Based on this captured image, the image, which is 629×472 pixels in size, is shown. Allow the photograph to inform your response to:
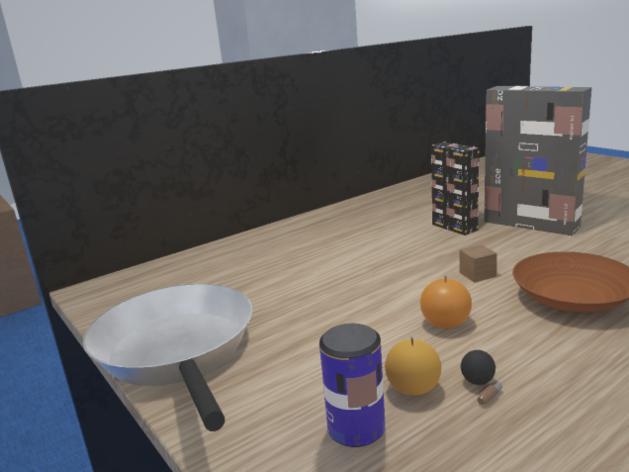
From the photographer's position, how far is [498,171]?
117.0 cm

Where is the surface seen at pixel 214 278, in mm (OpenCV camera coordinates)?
(-187, 80, 1083)

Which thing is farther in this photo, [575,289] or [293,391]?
[575,289]

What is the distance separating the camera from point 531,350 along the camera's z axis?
0.766 meters

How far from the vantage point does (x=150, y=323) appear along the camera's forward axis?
93.4 centimetres

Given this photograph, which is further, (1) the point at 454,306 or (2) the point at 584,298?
(2) the point at 584,298

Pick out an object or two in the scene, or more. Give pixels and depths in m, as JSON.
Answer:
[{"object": "pan", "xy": [172, 338], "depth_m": 0.880}, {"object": "block", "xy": [478, 263], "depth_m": 0.957}, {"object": "box", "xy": [455, 187], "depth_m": 1.153}, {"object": "bowl", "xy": [577, 281], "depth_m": 0.927}]

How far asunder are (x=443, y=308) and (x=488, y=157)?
19.22 inches

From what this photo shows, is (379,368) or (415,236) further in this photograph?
(415,236)

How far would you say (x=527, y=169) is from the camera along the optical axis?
1.129m

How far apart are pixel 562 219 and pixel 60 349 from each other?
101.2 cm

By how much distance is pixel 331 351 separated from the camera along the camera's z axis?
0.592 meters

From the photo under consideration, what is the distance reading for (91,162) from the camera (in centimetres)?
107.8

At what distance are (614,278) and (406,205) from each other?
1.860 ft

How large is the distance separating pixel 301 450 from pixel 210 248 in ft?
2.172

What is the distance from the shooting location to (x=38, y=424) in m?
2.213

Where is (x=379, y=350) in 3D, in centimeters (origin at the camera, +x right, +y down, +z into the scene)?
(6.9, 12.1, 60.3)

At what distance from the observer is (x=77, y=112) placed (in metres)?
1.043
